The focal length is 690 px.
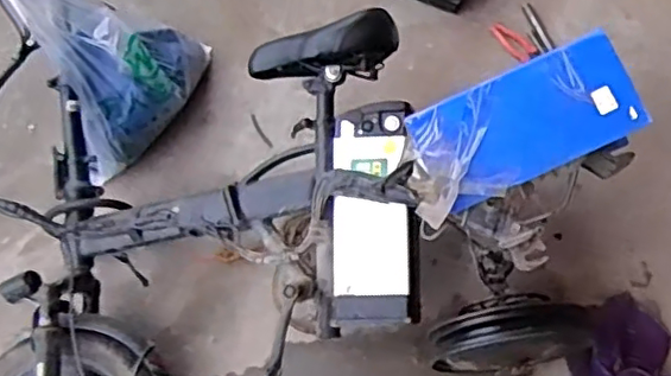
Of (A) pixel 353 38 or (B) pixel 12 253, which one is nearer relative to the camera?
(A) pixel 353 38

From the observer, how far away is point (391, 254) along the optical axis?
3.638 feet

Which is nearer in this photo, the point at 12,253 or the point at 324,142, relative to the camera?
the point at 324,142

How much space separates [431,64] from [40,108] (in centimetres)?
81.2

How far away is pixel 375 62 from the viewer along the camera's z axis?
1144mm

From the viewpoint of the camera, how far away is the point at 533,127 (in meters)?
1.010

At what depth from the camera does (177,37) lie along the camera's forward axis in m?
1.426

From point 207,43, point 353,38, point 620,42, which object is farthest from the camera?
point 207,43

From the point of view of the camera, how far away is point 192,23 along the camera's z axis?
5.002 feet

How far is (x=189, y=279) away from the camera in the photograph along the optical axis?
135.4 cm

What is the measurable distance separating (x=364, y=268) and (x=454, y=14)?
59.8 centimetres

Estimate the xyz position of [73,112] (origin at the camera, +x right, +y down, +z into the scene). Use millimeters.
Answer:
(-448, -138, 1268)

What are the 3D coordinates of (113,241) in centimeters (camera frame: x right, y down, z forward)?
(-35.6, 8.2, 121.1)

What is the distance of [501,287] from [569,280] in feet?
0.841

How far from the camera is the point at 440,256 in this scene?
1285 millimetres

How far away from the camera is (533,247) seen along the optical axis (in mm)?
1007

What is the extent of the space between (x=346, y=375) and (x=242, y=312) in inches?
9.37

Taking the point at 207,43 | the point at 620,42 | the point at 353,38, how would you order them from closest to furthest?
the point at 353,38 < the point at 620,42 < the point at 207,43

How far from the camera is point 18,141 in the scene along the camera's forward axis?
149.4 cm

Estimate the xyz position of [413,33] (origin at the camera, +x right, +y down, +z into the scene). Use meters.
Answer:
(0.166, -0.325, 1.409)

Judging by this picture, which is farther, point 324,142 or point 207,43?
point 207,43

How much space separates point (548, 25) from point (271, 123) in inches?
24.40

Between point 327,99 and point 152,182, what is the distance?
1.526 ft
